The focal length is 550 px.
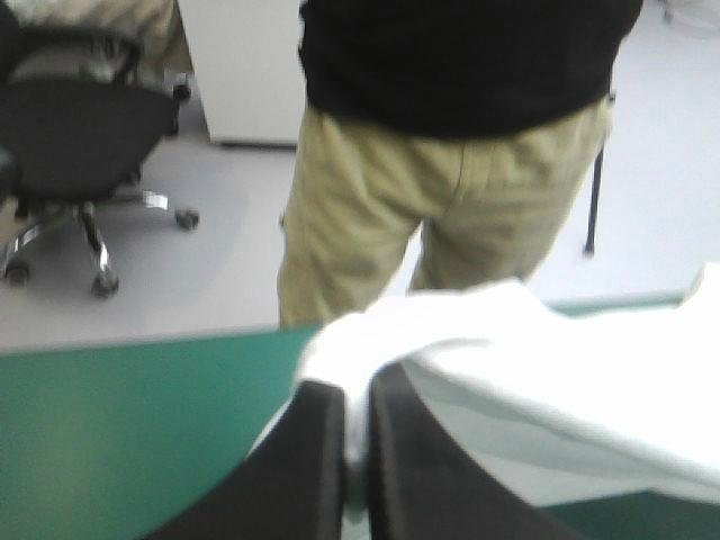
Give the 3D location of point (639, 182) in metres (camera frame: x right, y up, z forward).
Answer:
(0.866, 0.182, 1.713)

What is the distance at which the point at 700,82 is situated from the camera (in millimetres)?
2114

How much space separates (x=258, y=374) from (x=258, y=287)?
1.199 meters

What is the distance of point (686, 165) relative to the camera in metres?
1.771

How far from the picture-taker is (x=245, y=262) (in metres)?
1.654

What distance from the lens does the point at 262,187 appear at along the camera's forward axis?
1.895 meters

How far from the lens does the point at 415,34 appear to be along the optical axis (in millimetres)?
479

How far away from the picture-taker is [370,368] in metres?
0.104

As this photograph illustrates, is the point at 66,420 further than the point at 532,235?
No

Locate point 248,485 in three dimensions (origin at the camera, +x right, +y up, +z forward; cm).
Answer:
(-1.3, -3.0, 6.9)

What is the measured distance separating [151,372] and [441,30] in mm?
358

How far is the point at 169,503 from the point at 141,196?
148.1 centimetres

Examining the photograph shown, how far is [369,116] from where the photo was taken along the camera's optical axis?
571mm

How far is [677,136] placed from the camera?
187.8 centimetres

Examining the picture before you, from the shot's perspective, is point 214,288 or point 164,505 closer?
point 164,505

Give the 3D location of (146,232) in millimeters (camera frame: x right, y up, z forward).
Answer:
(-644, 31, 1725)

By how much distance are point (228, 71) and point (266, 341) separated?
1.674 metres

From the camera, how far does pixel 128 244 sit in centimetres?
169.2

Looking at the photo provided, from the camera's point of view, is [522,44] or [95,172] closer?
[522,44]

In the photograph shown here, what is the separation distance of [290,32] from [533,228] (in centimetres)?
139.4

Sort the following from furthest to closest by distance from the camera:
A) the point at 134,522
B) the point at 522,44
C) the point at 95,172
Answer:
the point at 95,172 → the point at 522,44 → the point at 134,522

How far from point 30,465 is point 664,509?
1.315 ft

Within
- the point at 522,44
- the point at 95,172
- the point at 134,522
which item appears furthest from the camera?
the point at 95,172
